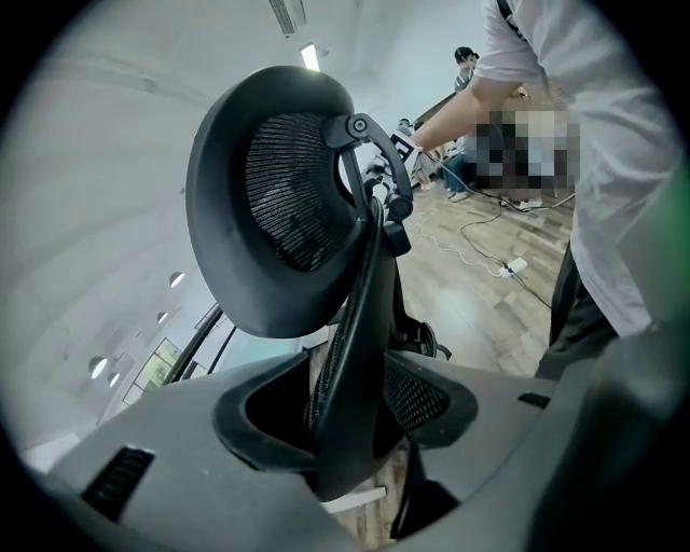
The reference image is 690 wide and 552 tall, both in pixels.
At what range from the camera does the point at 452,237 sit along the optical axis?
206.6 cm

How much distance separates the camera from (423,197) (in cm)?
379.6

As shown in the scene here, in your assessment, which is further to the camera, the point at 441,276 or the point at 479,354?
the point at 441,276

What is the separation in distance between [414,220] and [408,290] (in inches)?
76.31

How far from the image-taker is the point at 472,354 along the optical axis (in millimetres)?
995

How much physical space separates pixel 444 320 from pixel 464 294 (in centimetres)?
33.7

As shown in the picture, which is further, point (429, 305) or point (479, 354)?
point (429, 305)

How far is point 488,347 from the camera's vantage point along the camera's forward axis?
94.3 cm

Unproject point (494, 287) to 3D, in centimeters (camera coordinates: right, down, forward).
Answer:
(139.4, 11.6, 121.8)

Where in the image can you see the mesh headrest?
(286, 193)

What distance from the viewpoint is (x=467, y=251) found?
67.84 inches

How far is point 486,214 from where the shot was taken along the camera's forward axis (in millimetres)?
1917

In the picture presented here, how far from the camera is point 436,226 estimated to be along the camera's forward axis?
2511 mm

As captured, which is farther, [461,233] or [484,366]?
[461,233]

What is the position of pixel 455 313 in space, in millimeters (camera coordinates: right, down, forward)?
(1017, 355, 1326)

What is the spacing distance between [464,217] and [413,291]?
5.379ft

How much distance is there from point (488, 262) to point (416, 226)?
1.684 metres

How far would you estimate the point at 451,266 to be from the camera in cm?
173.8
